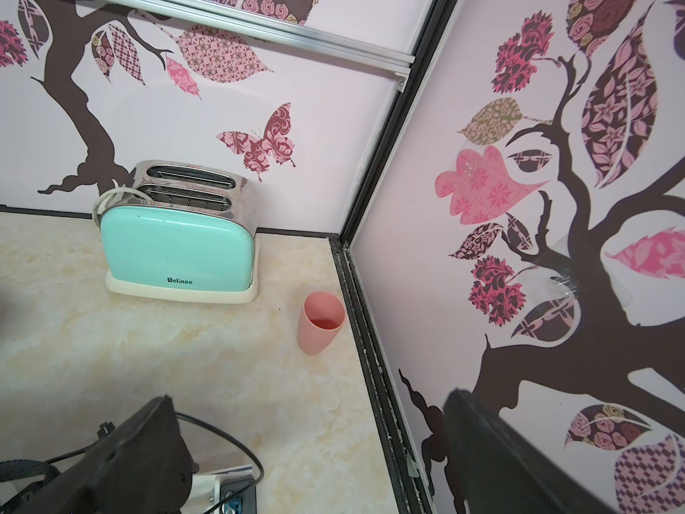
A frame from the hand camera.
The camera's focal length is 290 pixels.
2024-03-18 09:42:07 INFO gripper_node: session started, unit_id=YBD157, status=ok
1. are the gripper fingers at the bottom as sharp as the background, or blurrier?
blurrier
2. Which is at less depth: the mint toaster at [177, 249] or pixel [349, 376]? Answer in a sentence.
The mint toaster at [177, 249] and pixel [349, 376] differ in depth, and the closer of them is the mint toaster at [177, 249].
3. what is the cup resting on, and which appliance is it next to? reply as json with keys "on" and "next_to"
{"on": "marbled countertop", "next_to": "toaster"}
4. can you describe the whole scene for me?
a gripper is looking down at a cream marbled surface in a corner, with a mint-coloured toaster and a small pink cup on it. the walls around it are covered in a print of dark brown branches, patterned leaves, pink flowers and a butterfly. some cables and a bit of hardware show near the bottom left.
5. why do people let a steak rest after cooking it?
resting helps the meat hold onto its juices so less runs out when you slice it.
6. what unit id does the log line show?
YBD157
